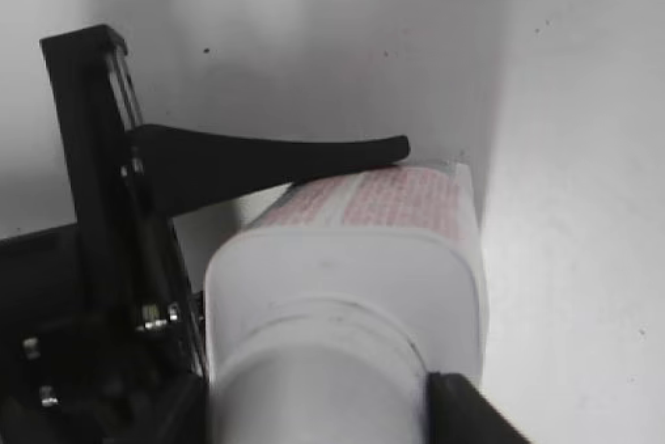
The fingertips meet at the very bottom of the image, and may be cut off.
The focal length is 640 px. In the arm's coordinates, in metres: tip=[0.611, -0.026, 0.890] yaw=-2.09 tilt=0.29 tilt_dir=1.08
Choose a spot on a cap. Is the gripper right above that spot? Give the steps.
Cap: at (317, 436)
Going straight down, the gripper lands at: (320, 422)
Gap right in the image ≈ 0.004 m
Gap up in the image ≈ 0.008 m (measured parallel to the ground, though from here the point appears below the landing spot)
Image right, in the arm's axes = (cos(yaw), sin(yaw)) = (cos(-2.09), sin(-2.09)) = (-0.496, -0.868)
Image up, in the arm's axes = (-sin(yaw), cos(yaw)) = (0.868, -0.496)
Move = gap right · image right + gap up · image up = 0.004 · (-0.496, -0.868) + 0.008 · (0.868, -0.496) = (0.005, -0.007) m
New position = tip + move = (0.611, -0.026) + (0.005, -0.007) = (0.616, -0.033) m
Distance to move = √(0.005² + (-0.007)²) = 0.009 m
Lined up (within 0.02 m)? 0.009 < 0.02, so yes
